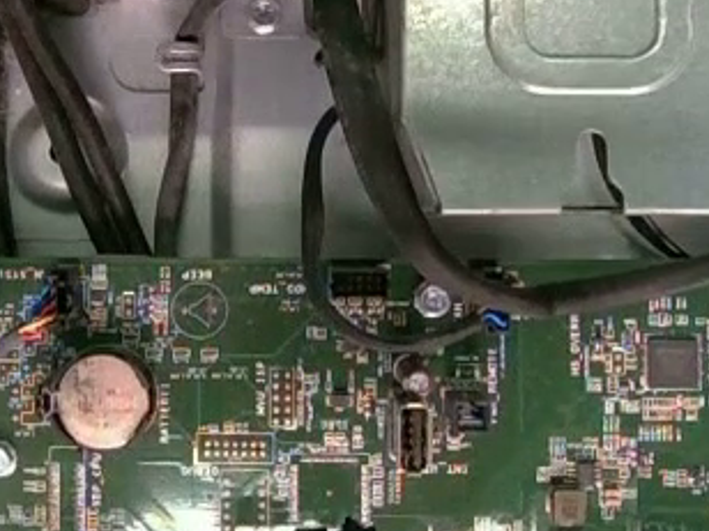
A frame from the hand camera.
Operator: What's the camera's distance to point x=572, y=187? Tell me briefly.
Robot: Maybe 12.1 centimeters.
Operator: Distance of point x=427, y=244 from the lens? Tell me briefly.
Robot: 13.6 centimeters from the camera.
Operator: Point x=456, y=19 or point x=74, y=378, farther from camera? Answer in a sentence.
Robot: Point x=74, y=378 is more distant.
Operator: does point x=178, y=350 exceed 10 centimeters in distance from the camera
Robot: yes
